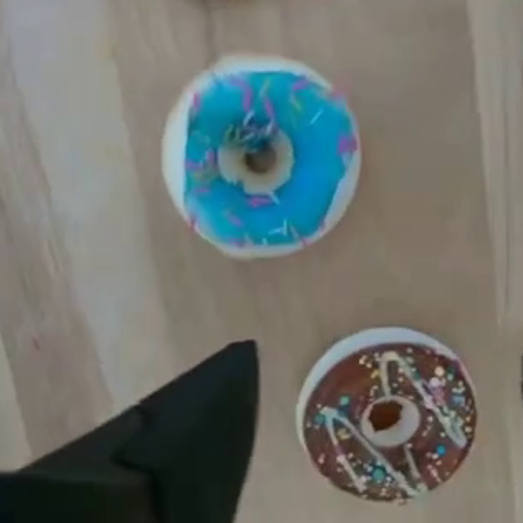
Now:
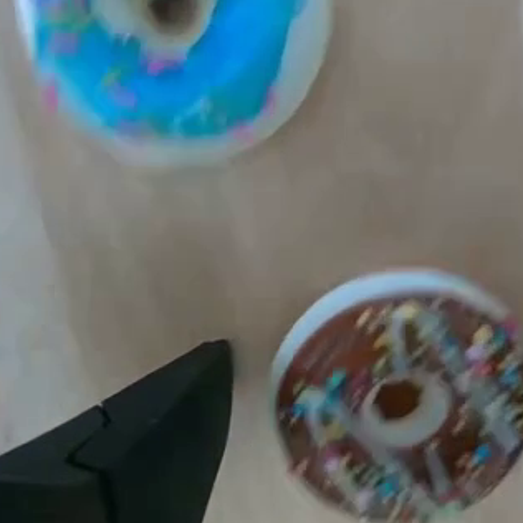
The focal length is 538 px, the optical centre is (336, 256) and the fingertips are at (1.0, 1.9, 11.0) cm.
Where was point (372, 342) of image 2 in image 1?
[369, 374]
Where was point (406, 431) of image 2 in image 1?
[391, 435]
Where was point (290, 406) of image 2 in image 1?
[314, 418]
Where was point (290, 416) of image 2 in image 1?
[314, 424]
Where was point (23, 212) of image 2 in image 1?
[145, 279]
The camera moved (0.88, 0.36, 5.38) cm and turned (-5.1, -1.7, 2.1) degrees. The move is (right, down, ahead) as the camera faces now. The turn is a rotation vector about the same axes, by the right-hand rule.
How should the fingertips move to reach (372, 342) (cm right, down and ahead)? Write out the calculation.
Match in image 1: (369, 374)
Lens distortion: small
Without the rotation = (369, 374) rotated by (5.1, 1.7, -2.1) degrees = (388, 323)
Shift in y = 323 − 342 = -19 px
Pixels from centre = 323 − 256 = 67 px
Depth = (focal length × move down − pixels from centre × move ahead) ÷ shift = (538 × 0.36 − 67 × 5.38) ÷ (-19) = (193.68 − 360.46) ÷ (-19) = -166.78 ÷ (-19) = 8.8 cm
Right of the camera = (x − centre x) × depth ÷ focal length = (372 − 336) × 8.8 ÷ 538 = 0.6 cm
Down from the camera = (y − centre y) × depth ÷ focal length = (342 − 256) × 8.8 ÷ 538 = 1.4 cm
From the fingertips = (right, down, depth) − fingertips = (0.6, 1.4, 8.8) − (1.0, 1.9, 11.0) = (-0.4, -0.5, -2.2) cm
Is that point where the fingertips would close? maybe
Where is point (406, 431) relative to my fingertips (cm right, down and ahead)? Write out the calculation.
Match in image 1: (391, 435)
Lens distortion: small
Without the rotation = (391, 435) rotated by (5.1, 1.7, -2.1) degrees = (411, 381)
Shift in y = 381 − 431 = -50 px
Pixels from centre = 381 − 256 = 125 px
Depth = (focal length × move down − pixels from centre × move ahead) ÷ shift = (538 × 0.36 − 125 × 5.38) ÷ (-50) = (193.68 − 672.5) ÷ (-50) = -478.82 ÷ (-50) = 9.6 cm
Right of the camera = (x − centre x) × depth ÷ focal length = (406 − 336) × 9.6 ÷ 538 = 1.2 cm
Down from the camera = (y − centre y) × depth ÷ focal length = (431 − 256) × 9.6 ÷ 538 = 3.1 cm
From the fingertips = (right, down, depth) − fingertips = (1.2, 3.1, 9.6) − (1.0, 1.9, 11.0) = (0.2, 1.2, -1.4) cm
Is that point where the fingertips would close? yes
